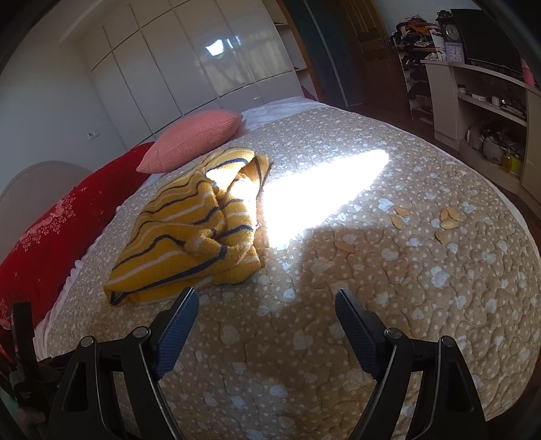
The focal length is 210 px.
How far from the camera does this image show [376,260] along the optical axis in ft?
0.495

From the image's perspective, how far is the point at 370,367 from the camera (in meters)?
0.059

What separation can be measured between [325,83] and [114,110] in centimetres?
286.2

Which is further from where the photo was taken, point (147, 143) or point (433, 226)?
point (147, 143)

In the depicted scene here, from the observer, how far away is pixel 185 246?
171 millimetres

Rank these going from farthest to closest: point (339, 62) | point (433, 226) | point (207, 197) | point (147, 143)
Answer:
point (339, 62) > point (147, 143) > point (207, 197) > point (433, 226)

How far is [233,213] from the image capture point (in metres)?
0.202

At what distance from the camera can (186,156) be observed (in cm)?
66.6

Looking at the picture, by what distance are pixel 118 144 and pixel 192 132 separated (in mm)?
2098

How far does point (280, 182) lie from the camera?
30.2cm

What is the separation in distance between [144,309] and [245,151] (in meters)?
0.246

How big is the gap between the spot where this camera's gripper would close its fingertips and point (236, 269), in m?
0.057

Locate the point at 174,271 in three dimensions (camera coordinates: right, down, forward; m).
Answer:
(-0.082, 0.034, 0.171)

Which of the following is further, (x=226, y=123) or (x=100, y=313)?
(x=226, y=123)

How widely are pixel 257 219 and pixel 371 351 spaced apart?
0.208 metres

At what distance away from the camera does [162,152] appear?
2.093 ft

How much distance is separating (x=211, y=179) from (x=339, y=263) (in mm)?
154

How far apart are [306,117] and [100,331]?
694 mm

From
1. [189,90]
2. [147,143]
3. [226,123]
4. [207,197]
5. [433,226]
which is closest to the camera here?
[433,226]

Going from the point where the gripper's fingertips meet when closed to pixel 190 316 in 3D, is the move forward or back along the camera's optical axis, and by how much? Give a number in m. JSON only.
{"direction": "back", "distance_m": 0.031}

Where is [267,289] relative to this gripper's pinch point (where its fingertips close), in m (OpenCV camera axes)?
(0.000, 0.011, 0.043)

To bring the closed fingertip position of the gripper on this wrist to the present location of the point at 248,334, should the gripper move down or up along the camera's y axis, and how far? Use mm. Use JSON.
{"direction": "down", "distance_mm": 43}

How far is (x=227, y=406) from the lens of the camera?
113mm

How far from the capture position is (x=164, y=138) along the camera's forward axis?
0.658m

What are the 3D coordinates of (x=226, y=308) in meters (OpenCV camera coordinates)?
(-0.036, 0.066, 0.174)

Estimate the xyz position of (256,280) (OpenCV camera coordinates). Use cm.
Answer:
(-1.0, 4.3, 18.6)

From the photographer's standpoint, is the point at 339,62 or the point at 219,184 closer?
the point at 219,184
